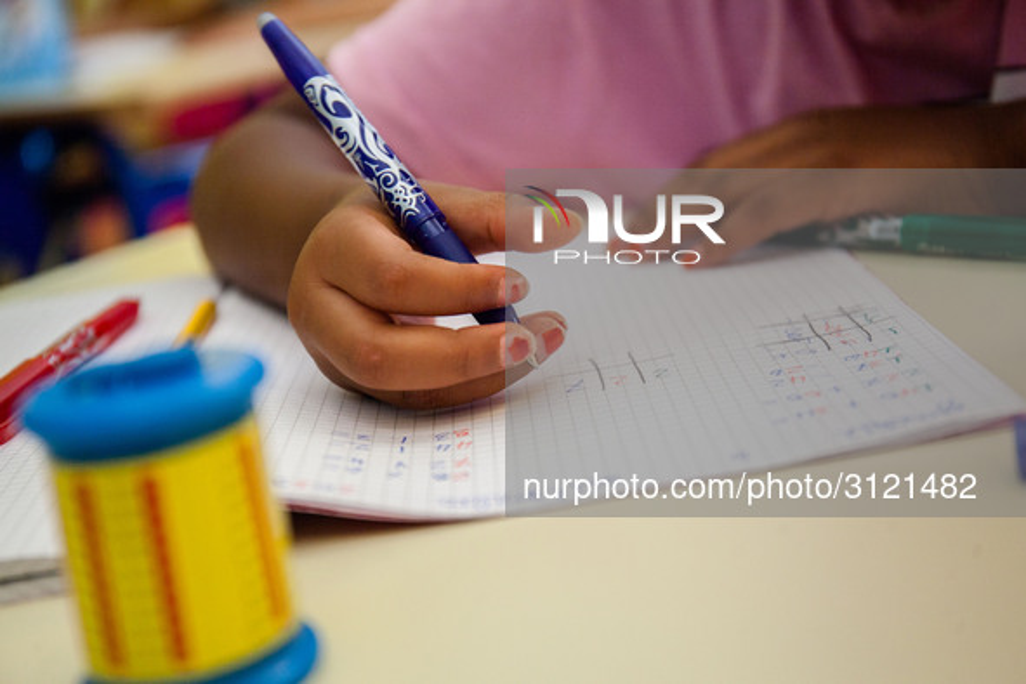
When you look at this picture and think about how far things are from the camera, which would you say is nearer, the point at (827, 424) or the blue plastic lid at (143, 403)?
The blue plastic lid at (143, 403).
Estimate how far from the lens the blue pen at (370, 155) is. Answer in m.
0.408 m.
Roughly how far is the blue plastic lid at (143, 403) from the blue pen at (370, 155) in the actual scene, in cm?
14.6 cm.
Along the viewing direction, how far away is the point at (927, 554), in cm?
33.1 cm.
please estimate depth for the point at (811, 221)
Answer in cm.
50.6 cm.
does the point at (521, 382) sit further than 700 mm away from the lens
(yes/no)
No.
